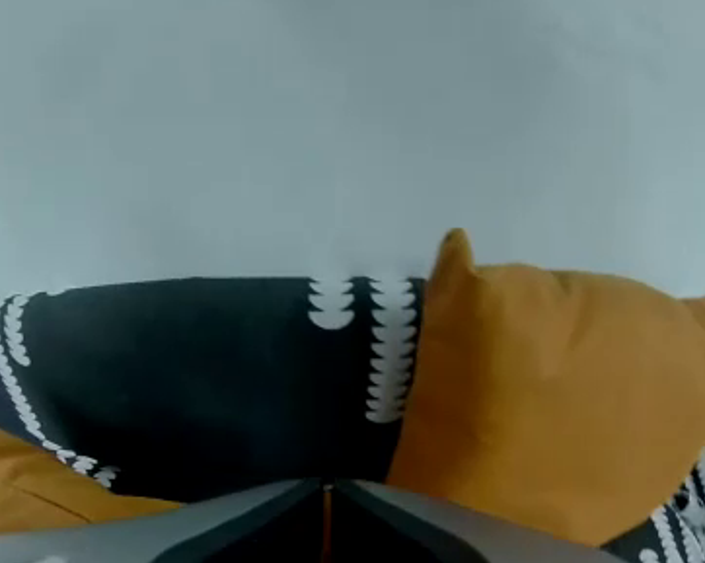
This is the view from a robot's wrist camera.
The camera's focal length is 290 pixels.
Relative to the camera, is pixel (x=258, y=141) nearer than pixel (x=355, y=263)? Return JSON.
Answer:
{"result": true}
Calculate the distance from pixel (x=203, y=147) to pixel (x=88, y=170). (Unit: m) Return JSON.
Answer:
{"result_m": 0.142}
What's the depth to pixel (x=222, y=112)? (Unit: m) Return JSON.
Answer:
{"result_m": 0.255}
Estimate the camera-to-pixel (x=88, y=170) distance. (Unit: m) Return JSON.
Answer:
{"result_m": 0.258}
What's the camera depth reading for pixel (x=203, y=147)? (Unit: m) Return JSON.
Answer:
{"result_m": 0.268}
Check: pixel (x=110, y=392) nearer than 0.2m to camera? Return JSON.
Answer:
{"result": false}
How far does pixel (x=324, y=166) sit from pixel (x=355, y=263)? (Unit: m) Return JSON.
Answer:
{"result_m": 0.109}
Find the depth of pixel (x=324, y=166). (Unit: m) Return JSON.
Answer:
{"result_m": 0.288}
